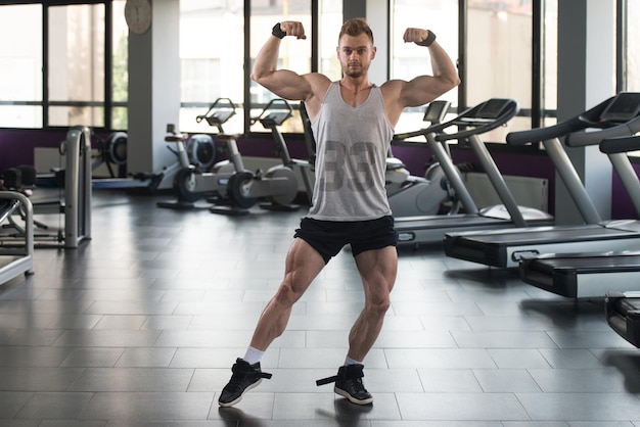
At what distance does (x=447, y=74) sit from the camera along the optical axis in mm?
3258

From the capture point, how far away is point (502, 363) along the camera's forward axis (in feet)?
13.0

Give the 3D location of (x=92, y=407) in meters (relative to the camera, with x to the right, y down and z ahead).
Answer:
(-0.80, 0.69, 3.33)

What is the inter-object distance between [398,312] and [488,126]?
92.0 inches

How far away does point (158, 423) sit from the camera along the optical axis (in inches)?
124

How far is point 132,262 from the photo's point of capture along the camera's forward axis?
6.65 m

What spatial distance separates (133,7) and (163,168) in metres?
2.00

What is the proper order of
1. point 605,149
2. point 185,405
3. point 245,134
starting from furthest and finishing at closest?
1. point 245,134
2. point 605,149
3. point 185,405

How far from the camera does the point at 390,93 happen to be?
128 inches

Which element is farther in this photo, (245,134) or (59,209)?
(245,134)

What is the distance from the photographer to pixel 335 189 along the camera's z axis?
320 centimetres

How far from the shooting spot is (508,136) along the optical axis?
622 centimetres

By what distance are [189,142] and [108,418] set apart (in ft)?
26.3

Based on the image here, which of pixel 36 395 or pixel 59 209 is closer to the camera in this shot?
pixel 36 395

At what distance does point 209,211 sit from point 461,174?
267cm

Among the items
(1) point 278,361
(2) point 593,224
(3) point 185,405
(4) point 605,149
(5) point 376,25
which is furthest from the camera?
(5) point 376,25

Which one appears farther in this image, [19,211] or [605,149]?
[19,211]

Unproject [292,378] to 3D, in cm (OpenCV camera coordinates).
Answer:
(-11, 65, 373)

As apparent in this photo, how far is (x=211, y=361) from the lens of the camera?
3992mm

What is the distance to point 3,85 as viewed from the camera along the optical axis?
44.8ft

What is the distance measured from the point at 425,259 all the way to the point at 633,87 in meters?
2.28

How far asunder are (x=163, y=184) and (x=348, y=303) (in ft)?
20.6

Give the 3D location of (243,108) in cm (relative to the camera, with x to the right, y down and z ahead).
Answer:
(-95, -131, 1176)
